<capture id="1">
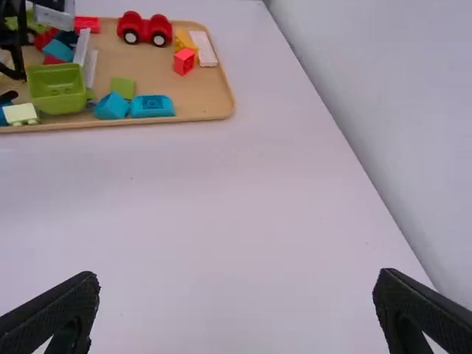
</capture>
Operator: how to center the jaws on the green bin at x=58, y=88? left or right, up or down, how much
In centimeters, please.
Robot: 25 centimeters to the left, then 1 centimeter up
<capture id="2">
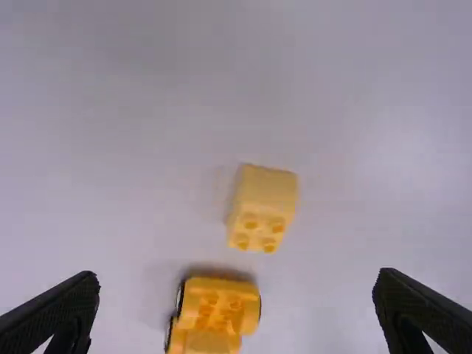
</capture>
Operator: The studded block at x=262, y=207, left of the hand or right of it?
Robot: Right
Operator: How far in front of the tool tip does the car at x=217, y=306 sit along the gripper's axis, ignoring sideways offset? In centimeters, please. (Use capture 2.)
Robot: 7 centimeters
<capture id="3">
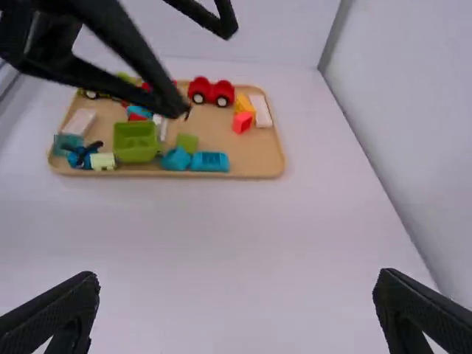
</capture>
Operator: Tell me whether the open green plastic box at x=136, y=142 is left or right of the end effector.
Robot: Left
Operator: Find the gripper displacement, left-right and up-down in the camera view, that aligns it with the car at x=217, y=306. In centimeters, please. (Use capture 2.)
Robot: 1 centimeter to the left, then 9 centimeters down
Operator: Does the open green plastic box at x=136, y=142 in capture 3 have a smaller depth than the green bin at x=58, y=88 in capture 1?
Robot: No
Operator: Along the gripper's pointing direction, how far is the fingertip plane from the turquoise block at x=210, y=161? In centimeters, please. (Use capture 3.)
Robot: 36 centimeters
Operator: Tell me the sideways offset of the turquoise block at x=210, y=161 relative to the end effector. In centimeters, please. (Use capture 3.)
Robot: 4 centimeters to the left
